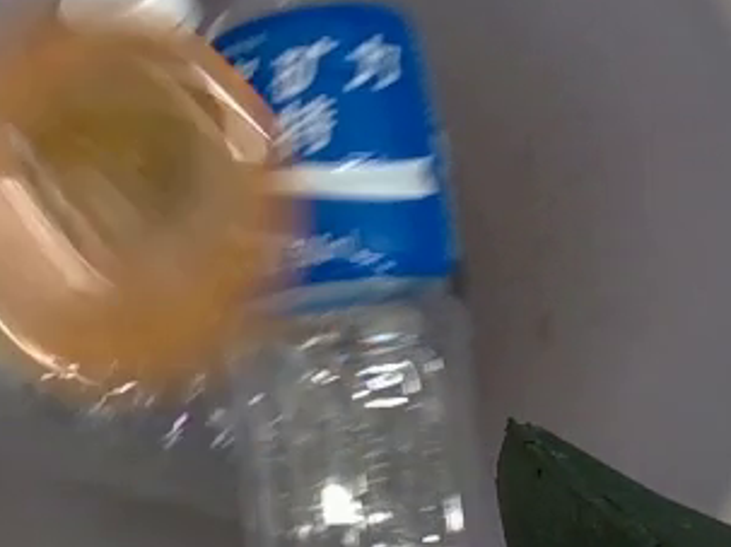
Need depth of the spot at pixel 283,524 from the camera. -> 23.1 cm
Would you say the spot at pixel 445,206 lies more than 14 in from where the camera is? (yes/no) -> no
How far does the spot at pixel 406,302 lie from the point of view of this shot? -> 22.8 cm
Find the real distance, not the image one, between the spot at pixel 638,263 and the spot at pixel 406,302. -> 6.3 cm
